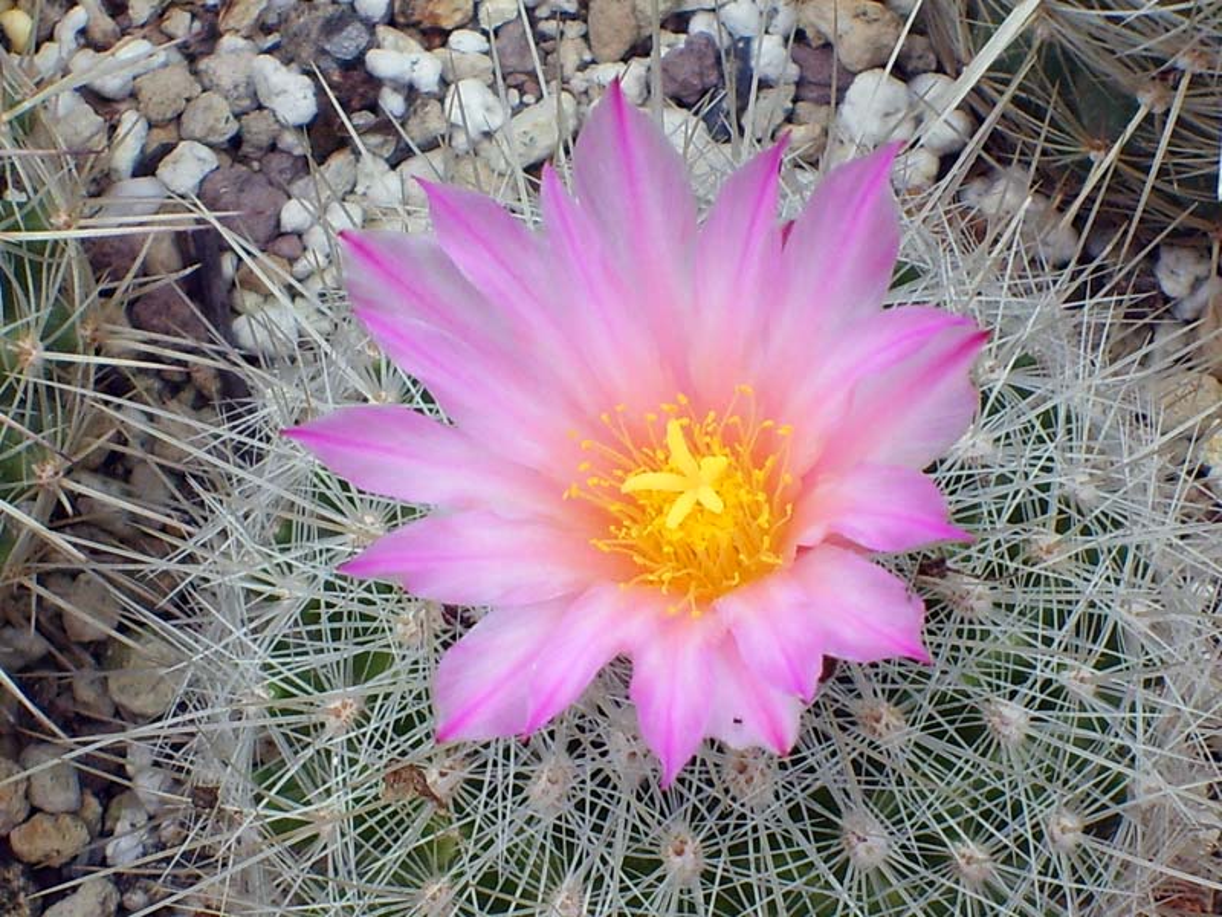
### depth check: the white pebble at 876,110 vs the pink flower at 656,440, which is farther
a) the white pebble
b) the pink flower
a) the white pebble

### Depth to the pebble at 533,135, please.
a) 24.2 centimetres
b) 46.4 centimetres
a) 24.2 centimetres

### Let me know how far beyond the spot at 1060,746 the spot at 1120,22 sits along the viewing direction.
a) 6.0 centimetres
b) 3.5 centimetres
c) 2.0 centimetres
b) 3.5 centimetres

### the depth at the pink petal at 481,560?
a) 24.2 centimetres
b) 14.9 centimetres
b) 14.9 centimetres

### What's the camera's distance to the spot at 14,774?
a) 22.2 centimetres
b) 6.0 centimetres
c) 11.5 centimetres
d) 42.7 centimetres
a) 22.2 centimetres

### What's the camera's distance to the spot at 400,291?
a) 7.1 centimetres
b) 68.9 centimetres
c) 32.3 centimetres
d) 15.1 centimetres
d) 15.1 centimetres

